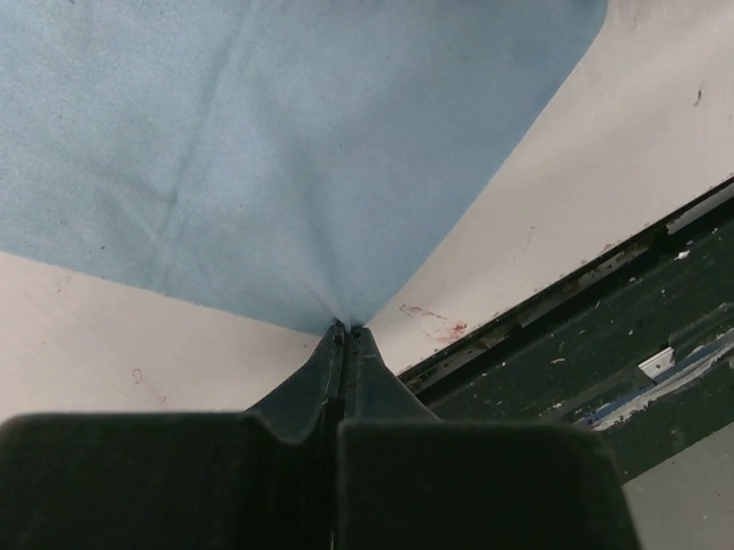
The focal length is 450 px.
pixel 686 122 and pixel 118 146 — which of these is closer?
pixel 118 146

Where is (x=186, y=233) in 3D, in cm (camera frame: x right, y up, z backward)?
(-5.2, 1.3, -12.6)

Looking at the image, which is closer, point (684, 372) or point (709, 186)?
point (709, 186)

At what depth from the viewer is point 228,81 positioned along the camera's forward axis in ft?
0.361

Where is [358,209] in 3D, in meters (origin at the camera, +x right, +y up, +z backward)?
(-0.003, 0.021, -0.131)

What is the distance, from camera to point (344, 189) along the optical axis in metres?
0.128

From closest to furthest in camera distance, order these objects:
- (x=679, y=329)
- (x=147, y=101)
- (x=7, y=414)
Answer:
(x=147, y=101) → (x=7, y=414) → (x=679, y=329)

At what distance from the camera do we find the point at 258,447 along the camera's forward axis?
40 millimetres

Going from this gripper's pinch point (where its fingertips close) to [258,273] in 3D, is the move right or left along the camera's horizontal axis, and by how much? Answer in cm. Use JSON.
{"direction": "left", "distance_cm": 2.7}

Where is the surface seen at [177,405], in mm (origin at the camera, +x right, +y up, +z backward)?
(-66, -43, -152)

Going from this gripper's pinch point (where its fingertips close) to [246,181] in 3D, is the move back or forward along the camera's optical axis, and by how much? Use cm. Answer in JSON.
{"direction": "back", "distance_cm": 2.7}

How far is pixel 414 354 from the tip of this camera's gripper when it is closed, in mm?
28

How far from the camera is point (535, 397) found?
189 millimetres

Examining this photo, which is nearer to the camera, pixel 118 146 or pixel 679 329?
pixel 118 146

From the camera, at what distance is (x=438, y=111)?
12.3 centimetres

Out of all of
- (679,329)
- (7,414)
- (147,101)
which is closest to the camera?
(147,101)

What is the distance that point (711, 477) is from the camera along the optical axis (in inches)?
9.90

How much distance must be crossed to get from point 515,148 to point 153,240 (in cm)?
10.8

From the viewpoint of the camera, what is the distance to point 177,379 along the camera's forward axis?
5.81 inches

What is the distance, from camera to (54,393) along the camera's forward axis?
14.0 centimetres

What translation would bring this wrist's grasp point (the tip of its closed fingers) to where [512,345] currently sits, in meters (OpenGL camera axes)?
(0.061, -0.006, -0.025)

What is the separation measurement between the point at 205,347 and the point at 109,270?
0.121 feet

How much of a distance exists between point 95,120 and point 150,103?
0.014m

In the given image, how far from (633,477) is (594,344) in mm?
102

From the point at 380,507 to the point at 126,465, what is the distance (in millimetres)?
18

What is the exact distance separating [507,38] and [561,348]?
0.389 ft

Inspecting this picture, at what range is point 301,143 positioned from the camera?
0.393ft
